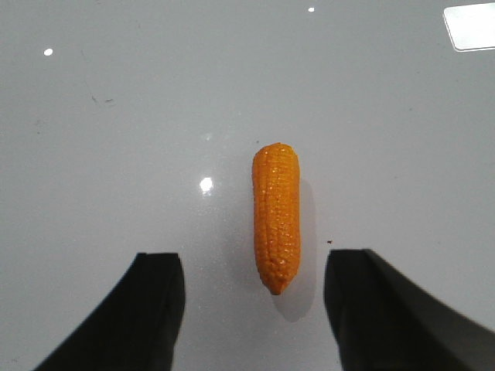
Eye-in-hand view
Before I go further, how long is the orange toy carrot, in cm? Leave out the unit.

13.3

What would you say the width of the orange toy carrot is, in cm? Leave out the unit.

3.9

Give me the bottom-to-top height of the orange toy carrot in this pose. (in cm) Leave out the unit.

4.6

